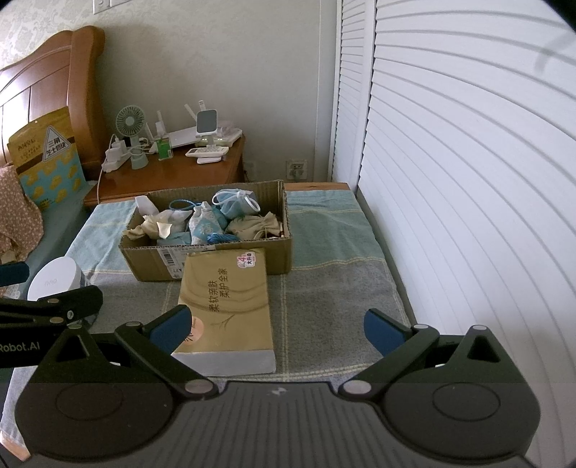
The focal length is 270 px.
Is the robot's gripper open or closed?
Open
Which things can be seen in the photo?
Bed, nightstand, small fan, cardboard box, face masks, patterned bag, white louvred doors
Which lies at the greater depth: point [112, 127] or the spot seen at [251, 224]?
point [112, 127]
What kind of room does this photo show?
It shows a bedroom with a wooden bed beside white louvred doors.
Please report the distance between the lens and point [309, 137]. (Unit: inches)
38.3 inches
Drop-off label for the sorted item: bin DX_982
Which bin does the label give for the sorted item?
The label gives bin DX_982.
